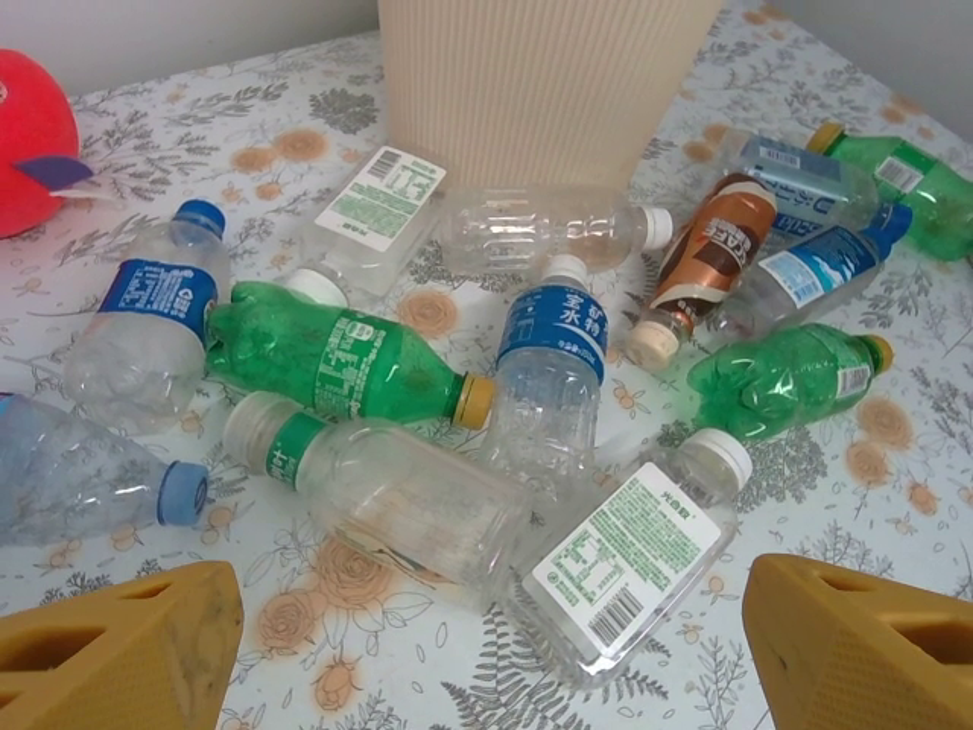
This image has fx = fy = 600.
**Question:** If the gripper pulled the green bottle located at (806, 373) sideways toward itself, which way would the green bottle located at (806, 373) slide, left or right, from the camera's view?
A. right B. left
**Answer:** B

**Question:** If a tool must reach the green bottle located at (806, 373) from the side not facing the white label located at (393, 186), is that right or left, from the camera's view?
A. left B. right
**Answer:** B

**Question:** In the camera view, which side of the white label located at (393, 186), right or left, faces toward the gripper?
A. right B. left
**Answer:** A

